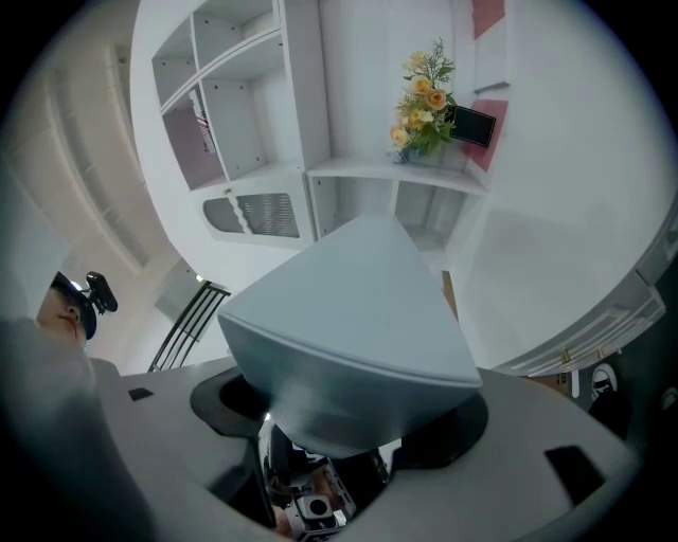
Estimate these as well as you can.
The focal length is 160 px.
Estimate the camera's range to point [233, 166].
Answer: ~49.2 cm
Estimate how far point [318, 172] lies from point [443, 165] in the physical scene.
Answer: ~46.7 cm
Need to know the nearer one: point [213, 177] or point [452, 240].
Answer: point [452, 240]
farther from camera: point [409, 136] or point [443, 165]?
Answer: point [443, 165]
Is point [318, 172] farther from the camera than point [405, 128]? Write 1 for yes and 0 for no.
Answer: 1
